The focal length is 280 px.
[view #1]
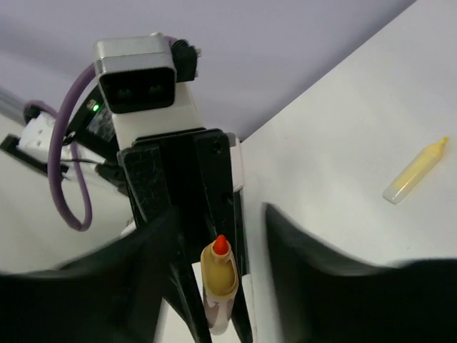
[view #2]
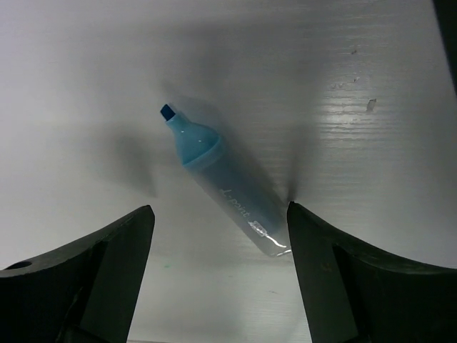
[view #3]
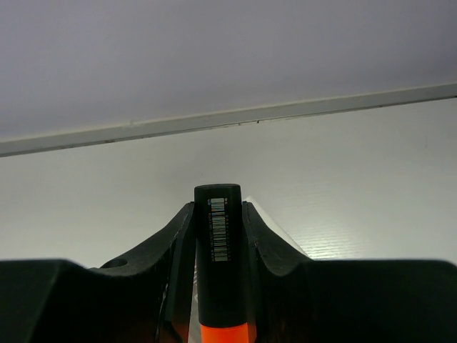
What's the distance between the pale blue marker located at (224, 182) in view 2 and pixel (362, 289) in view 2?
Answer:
82 millimeters.
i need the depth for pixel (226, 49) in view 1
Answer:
601 millimeters.
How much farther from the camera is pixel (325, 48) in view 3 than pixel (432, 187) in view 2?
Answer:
208 millimeters.
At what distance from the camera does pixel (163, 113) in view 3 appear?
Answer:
420 millimeters.
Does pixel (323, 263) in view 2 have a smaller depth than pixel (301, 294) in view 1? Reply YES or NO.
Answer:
NO.
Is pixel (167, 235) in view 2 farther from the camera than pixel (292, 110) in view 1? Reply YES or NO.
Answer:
NO.
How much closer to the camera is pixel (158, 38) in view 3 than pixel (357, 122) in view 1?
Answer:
160 millimeters.
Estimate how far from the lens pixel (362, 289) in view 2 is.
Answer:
66 millimeters.
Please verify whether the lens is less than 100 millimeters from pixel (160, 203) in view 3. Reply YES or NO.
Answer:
NO.
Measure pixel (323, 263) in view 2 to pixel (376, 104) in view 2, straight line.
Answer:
74 millimeters.
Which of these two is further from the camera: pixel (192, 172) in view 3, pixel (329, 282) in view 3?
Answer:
Pixel (192, 172) in view 3.
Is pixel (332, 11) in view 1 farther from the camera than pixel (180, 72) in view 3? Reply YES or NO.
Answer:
YES.
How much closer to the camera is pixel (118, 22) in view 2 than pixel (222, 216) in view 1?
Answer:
67 millimeters.
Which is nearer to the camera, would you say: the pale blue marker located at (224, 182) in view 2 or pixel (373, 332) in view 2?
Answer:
Pixel (373, 332) in view 2.
